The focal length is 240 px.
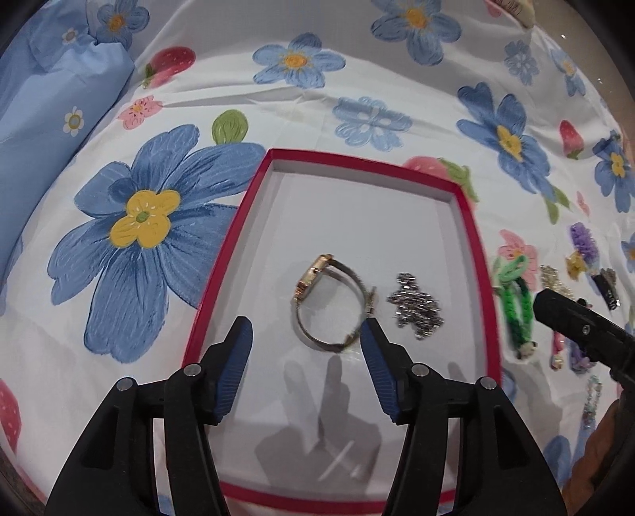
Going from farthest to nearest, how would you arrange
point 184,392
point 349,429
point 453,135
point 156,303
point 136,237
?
point 453,135, point 136,237, point 156,303, point 349,429, point 184,392

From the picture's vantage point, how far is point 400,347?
0.300 ft

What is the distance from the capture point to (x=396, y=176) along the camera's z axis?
0.233 m

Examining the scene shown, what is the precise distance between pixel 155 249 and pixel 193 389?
0.167 metres

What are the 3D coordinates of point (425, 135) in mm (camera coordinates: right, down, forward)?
(169, -179, 285)

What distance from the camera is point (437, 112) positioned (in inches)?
12.01

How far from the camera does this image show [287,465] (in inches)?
4.50

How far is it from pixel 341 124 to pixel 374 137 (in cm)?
4.7

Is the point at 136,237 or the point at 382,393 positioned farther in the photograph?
the point at 136,237

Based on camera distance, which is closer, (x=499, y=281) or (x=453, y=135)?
(x=499, y=281)

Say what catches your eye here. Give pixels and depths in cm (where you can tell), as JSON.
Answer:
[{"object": "red-rimmed white tray", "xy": [234, 222], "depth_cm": 18.0}, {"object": "gold wristwatch", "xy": [330, 304], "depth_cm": 17.7}, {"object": "green braided hair tie", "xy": [516, 302]}]

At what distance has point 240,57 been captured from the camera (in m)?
0.292

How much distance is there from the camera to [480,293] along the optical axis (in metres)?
0.168

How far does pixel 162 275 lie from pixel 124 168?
176 millimetres

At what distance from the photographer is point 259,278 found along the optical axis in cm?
18.3

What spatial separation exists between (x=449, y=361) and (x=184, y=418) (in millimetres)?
179

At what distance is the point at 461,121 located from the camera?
0.308 metres

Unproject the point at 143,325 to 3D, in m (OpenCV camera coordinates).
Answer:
(-0.126, 0.050, 0.154)
